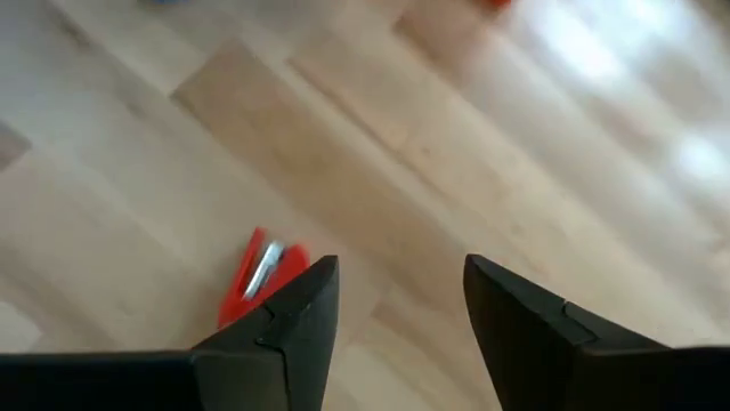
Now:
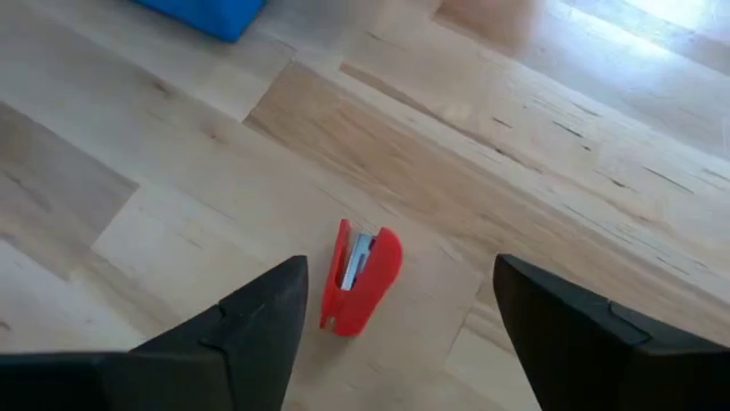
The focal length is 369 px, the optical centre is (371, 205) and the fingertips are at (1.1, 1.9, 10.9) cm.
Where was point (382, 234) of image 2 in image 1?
[294, 248]
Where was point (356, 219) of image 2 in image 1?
[271, 227]
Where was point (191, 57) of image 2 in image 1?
[117, 5]
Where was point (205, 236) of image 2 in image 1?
[105, 216]
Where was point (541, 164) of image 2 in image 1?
[459, 199]
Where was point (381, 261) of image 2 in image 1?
[288, 274]
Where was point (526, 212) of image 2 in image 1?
[436, 243]
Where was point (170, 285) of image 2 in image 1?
[56, 265]
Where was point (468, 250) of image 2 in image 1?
[373, 272]
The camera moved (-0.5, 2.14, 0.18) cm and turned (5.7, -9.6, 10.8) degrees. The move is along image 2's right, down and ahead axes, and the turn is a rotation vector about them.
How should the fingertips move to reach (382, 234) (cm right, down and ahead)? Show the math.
Same point in image 1: (294, 248)
Lens distortion: small
With the camera's turn undone = (294, 248) rotated by (-5.7, 9.6, -10.8) degrees = (369, 292)
Shift in y = 292 - 234 = 58 px
Pixels from centre = 292 - 205 = 87 px
Depth = (focal length * move down - pixels from centre * move ahead) / shift = (369 * 2.14 - 87 * 0.18) / 58 = (789.66 - 15.66) / 58 = 774 / 58 = 13.3 cm
Right of the camera = (x - centre x) * depth / focal length = (382 - 371) * 13.3 / 369 = 0.4 cm
Down from the camera = (y - centre y) * depth / focal length = (234 - 205) * 13.3 / 369 = 1.0 cm
From the fingertips = (right, down, depth) - fingertips = (0.4, 1.0, 13.3) - (1.1, 1.9, 10.9) = (-0.7, -0.9, 2.4) cm
Between the fingers? no
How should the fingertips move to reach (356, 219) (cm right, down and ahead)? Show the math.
Same point in image 1: (271, 227)
Lens distortion: small
With the camera's turn undone = (271, 227) rotated by (-5.7, 9.6, -10.8) degrees = (343, 275)
Shift in y = 275 - 219 = 56 px
Pixels from centre = 275 - 205 = 70 px
Depth = (focal length * move down - pixels from centre * move ahead) / shift = (369 * 2.14 - 70 * 0.18) / 56 = (789.66 - 12.6) / 56 = 777.06 / 56 = 13.9 cm
Right of the camera = (x - centre x) * depth / focal length = (356 - 371) * 13.9 / 369 = -0.6 cm
Down from the camera = (y - centre y) * depth / focal length = (219 - 205) * 13.9 / 369 = 0.5 cm
From the fingertips = (right, down, depth) - fingertips = (-0.6, 0.5, 13.9) - (1.1, 1.9, 10.9) = (-1.7, -1.4, 3.0) cm
Between the fingers? no
